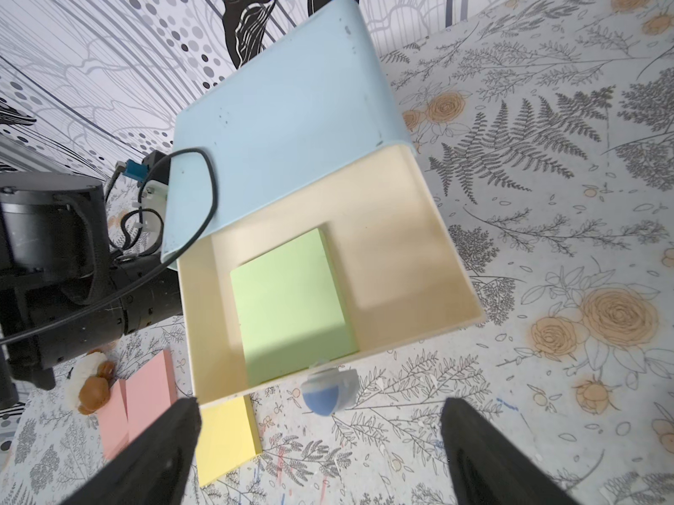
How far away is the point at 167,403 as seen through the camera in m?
0.337

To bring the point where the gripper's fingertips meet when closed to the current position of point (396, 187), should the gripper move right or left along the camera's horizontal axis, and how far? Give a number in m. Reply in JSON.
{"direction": "right", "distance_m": 0.042}

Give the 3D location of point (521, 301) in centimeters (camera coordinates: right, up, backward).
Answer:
(14.7, -3.6, -23.7)

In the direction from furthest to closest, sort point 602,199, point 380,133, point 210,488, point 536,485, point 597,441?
point 210,488, point 602,199, point 597,441, point 380,133, point 536,485

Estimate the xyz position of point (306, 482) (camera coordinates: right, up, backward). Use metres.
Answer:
(-0.029, -0.194, -0.255)

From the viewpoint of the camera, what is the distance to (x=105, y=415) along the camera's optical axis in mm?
373

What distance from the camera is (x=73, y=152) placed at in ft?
1.861

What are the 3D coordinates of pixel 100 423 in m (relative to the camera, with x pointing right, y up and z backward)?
(-0.327, -0.221, -0.372)

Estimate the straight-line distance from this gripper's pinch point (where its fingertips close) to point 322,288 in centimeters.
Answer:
8.9

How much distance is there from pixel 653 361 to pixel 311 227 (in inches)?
9.40

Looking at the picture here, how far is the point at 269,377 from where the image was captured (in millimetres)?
179

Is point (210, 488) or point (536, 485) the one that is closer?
point (536, 485)

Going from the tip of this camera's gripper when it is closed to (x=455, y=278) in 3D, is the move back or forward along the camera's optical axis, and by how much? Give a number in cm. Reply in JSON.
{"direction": "forward", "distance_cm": 6.0}

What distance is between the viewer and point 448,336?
0.815ft

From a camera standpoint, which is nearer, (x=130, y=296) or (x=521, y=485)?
(x=521, y=485)

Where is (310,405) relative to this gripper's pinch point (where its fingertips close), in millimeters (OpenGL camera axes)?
(-9, -22, -49)

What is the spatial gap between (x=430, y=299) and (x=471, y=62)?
301 millimetres

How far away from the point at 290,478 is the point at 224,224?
23.4 centimetres

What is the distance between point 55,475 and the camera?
1.272 feet

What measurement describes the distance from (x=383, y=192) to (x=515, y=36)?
0.281 metres

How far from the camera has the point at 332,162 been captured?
0.478 ft

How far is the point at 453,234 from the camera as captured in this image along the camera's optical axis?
0.276 m

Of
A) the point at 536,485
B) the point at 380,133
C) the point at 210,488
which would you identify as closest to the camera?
the point at 536,485

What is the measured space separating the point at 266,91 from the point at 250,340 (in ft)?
0.515

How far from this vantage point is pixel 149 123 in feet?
1.665

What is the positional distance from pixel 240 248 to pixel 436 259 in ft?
0.457
